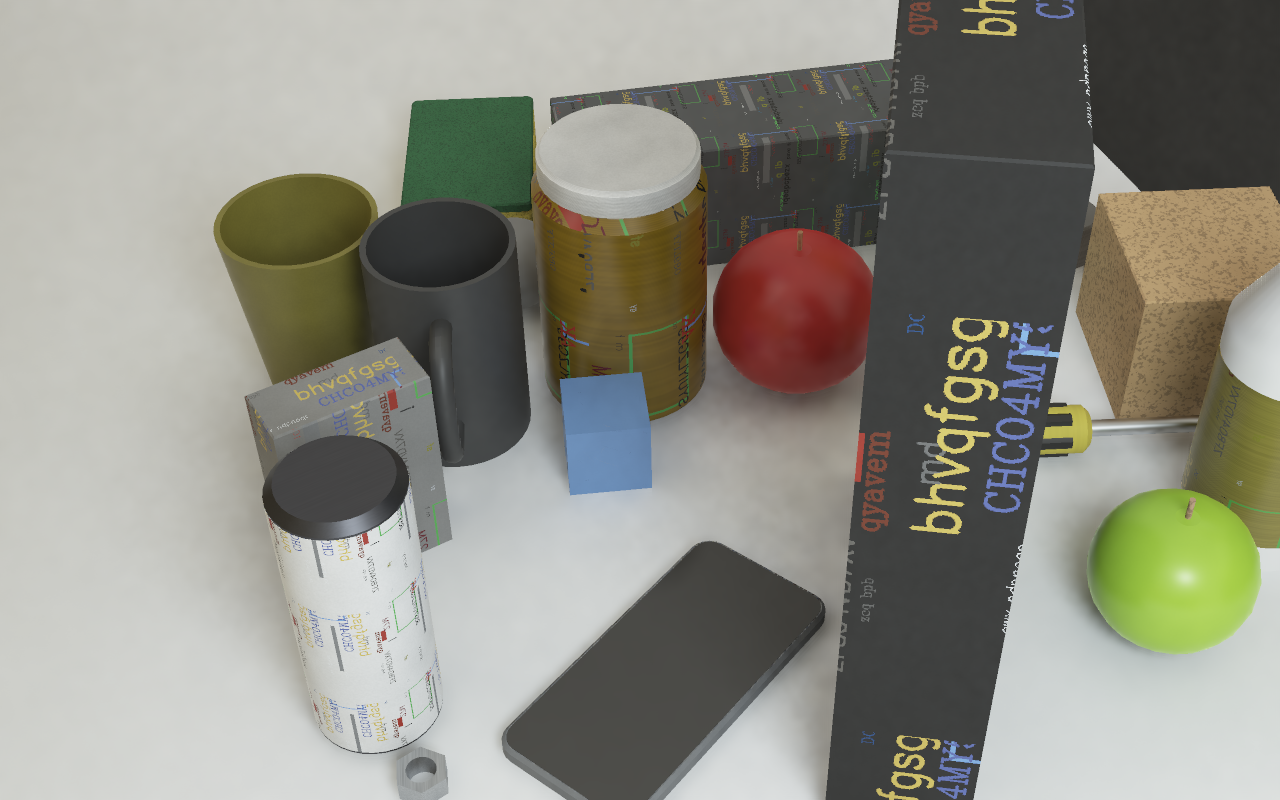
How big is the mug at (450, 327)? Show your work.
Actual size ≈ 12.7 cm
Opposite edges: (429, 199), (473, 464)
Size in pixels = sqrt((473 - 429)^2 + (464 - 199)^2) = 269 px
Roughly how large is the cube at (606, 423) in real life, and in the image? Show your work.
Actual size ≈ 5.4 cm
Opposite edges: (602, 375), (612, 490)
Size in pixels = sqrt((612 - 602)^2 + (490 - 375)^2) = 115 px
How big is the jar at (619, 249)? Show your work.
Actual size ≈ 12.5 cm
Opposite edges: (619, 104), (619, 373)
Size in pixels = 373 - 104 = 269 px
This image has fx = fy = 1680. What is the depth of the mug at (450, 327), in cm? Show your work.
Distance = focal length * actual size / size in pixels = 1680 * 12.7 / 269 = 79.3 cm
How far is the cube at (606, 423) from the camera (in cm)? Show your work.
Distance = focal length * actual size / size in pixels = 1680 * 5.4 / 115 = 78.9 cm
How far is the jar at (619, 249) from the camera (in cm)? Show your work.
Distance = focal length * actual size / size in pixels = 1680 * 12.5 / 269 = 78.1 cm
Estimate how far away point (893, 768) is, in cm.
62.6
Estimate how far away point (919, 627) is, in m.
0.571
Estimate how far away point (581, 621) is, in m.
0.730
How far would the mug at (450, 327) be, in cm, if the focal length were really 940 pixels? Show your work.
Distance = focal length * actual size / size in pixels = 940 * 12.7 / 269 = 44.4 cm
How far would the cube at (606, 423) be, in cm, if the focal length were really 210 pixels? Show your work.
Distance = focal length * actual size / size in pixels = 210 * 5.4 / 115 = 9.9 cm
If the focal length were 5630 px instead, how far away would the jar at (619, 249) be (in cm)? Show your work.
Distance = focal length * actual size / size in pixels = 5630 * 12.5 / 269 = 261.6 cm
